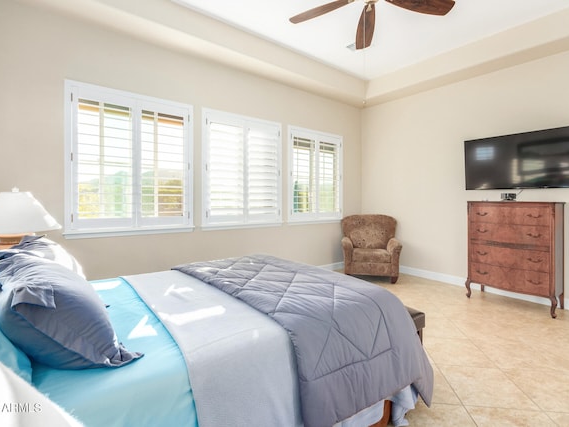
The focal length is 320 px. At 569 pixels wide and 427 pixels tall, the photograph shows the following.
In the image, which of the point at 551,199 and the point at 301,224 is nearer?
the point at 551,199

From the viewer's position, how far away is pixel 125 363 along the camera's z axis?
1094 millimetres

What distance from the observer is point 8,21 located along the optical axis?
277cm

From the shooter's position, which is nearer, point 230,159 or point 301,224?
point 230,159

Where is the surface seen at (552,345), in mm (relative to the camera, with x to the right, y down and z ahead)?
(2205, 1085, 2579)

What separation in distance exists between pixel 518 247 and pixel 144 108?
168 inches

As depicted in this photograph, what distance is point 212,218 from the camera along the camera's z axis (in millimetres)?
3941

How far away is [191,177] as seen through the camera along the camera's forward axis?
12.2 ft

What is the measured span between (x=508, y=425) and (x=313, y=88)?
14.1 feet

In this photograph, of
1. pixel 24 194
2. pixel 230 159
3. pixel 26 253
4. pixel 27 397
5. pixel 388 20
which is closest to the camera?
pixel 27 397

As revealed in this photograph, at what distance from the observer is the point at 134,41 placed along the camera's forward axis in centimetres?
337

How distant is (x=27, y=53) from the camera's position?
2.85m

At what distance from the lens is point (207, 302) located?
1692 millimetres

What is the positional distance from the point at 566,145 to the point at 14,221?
16.5ft

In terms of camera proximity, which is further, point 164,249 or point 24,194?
point 164,249

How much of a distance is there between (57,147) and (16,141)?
11.3 inches

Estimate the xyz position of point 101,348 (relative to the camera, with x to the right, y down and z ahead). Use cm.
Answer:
(-61, 45, 108)

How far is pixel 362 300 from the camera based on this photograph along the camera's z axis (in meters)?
1.65

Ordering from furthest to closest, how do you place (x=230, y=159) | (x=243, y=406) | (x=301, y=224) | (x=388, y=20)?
(x=301, y=224)
(x=230, y=159)
(x=388, y=20)
(x=243, y=406)

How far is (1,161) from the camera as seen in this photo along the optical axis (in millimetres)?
2760

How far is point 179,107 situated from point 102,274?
196 centimetres

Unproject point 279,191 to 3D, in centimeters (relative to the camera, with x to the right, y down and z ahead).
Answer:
(-7, -31, 455)

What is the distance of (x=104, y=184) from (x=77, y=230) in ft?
1.64
